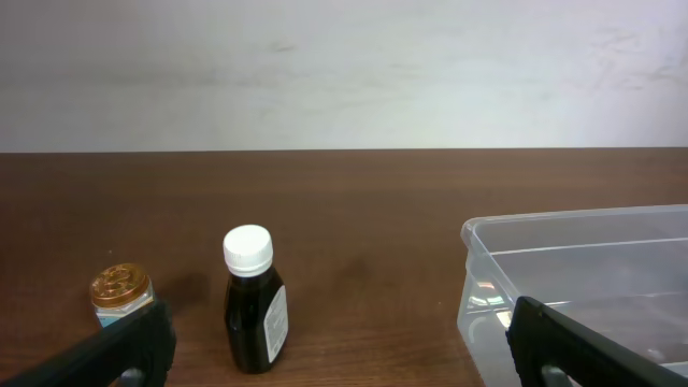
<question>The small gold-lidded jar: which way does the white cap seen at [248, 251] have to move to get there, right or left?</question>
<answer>left</answer>
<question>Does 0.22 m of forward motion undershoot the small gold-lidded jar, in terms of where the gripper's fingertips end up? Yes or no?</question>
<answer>No.</answer>
